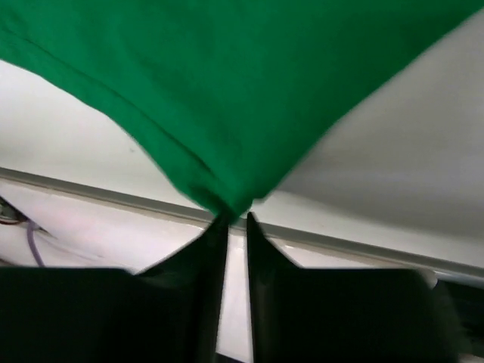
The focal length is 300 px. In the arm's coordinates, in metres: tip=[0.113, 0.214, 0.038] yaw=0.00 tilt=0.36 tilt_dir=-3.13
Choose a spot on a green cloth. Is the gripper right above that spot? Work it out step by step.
Green cloth: pixel (225, 88)
Spot straight below the gripper: (253, 184)
Error right in the image ≈ -0.016 m
Error up in the image ≈ 0.053 m
Image right, in the arm's axes = (cos(yaw), sin(yaw)) = (cos(0.00), sin(0.00)) = (1.000, 0.000)
Image up, in the arm's axes = (-sin(yaw), cos(yaw)) = (0.000, 1.000)
Move = error right · image right + error up · image up = -0.016 · (1.000, 0.000) + 0.053 · (0.000, 1.000) = (-0.016, 0.053) m
Target = tip + move = (0.113, 0.214) + (-0.016, 0.053) = (0.097, 0.267) m
Length of the move = √((-0.016)² + 0.053²) = 0.055 m
Lined up (within 0.02 m)? 0.055 ≥ 0.02, so no
